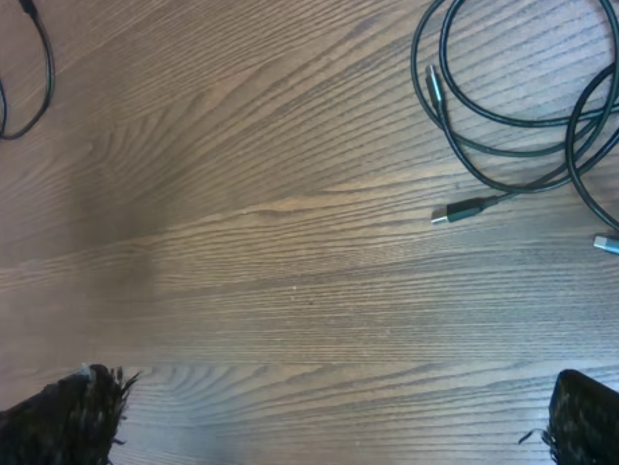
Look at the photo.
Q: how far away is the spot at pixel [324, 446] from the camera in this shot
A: 0.442 meters
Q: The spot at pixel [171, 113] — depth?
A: 0.456 meters
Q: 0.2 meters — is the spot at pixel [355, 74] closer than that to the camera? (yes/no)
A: no
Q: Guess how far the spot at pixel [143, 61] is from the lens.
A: 0.461 meters
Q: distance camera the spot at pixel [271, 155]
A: 0.402 meters
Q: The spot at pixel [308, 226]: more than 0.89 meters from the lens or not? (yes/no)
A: no
